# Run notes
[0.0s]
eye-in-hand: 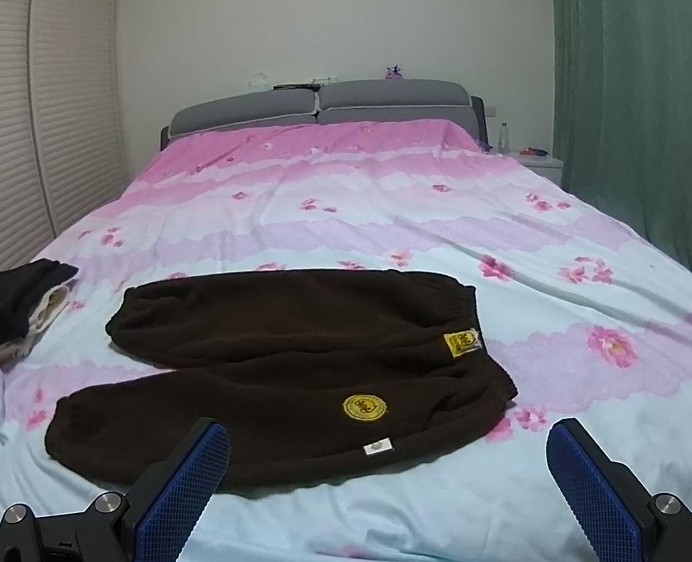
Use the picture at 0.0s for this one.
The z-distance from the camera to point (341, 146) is 1.56 meters.
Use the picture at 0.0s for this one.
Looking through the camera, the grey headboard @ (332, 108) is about 2.03 meters away.
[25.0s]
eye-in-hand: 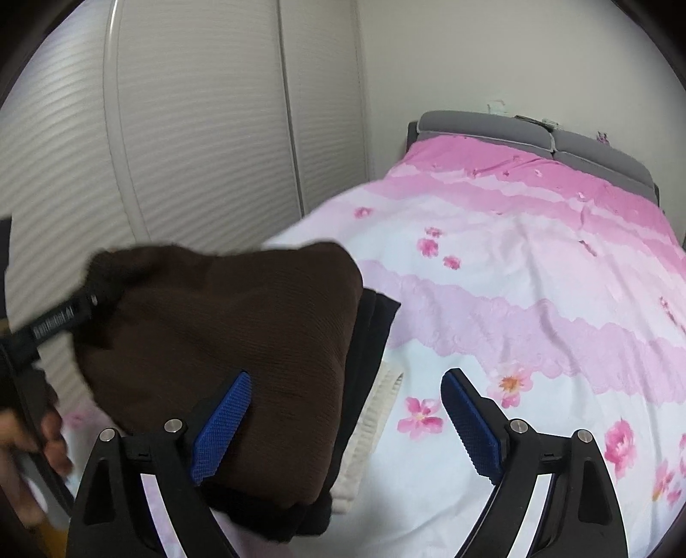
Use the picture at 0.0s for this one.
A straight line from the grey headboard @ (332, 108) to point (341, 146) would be 0.63 meters long.
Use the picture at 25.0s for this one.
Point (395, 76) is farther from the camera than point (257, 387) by 1.33 meters.
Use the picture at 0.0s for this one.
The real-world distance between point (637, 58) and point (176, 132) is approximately 2.50 meters.
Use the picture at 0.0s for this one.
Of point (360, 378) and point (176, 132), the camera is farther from point (176, 132).
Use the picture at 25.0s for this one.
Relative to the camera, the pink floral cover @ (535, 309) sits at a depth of 0.30 meters.
